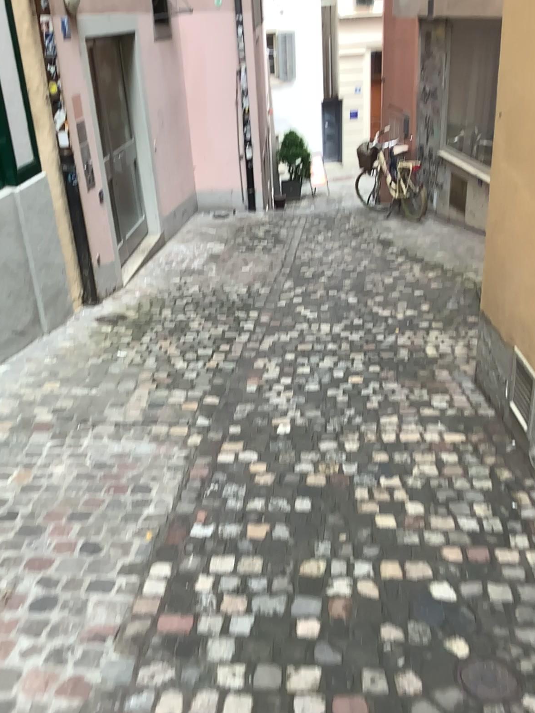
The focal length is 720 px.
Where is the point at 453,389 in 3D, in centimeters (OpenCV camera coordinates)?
(100, 18, 387)

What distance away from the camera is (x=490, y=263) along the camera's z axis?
3681mm

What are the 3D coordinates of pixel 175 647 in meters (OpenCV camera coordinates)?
(-0.28, 0.87, 2.15)

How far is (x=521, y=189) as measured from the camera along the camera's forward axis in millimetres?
3131

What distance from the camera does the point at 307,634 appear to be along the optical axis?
2.18 m

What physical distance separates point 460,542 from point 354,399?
126 centimetres

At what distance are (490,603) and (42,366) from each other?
2.99 m

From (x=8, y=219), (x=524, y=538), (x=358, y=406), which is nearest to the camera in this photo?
(x=524, y=538)

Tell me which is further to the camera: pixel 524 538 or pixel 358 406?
pixel 358 406

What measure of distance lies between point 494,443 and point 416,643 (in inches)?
54.4

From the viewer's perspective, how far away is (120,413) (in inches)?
146

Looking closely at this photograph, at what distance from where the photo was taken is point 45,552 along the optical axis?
259cm

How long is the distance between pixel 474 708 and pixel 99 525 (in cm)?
148

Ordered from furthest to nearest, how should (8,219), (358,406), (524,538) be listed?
(8,219) > (358,406) > (524,538)

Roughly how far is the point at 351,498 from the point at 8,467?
1.52 meters

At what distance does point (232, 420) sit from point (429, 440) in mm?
965

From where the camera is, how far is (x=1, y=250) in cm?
460

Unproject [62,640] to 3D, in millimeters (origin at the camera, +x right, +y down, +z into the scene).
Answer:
(-615, 854, 2176)

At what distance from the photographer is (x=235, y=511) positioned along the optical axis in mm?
2786

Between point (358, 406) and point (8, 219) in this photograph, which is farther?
point (8, 219)

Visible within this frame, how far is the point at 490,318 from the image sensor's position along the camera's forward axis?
3.80m

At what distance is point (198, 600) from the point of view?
2.33 metres
